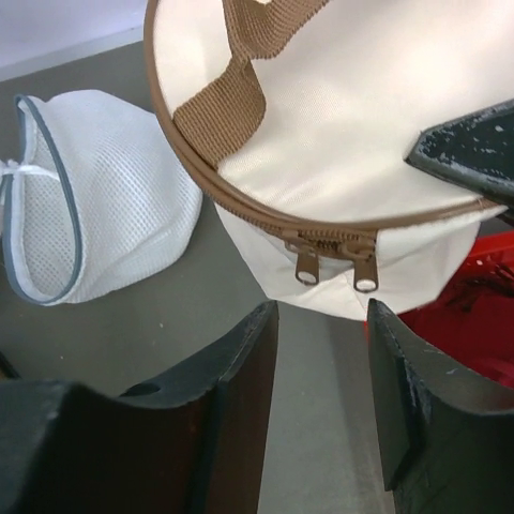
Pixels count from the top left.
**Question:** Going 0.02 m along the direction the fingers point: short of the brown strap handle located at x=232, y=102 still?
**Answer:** Yes.

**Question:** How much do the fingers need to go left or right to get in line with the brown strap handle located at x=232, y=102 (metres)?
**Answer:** left by 0.03

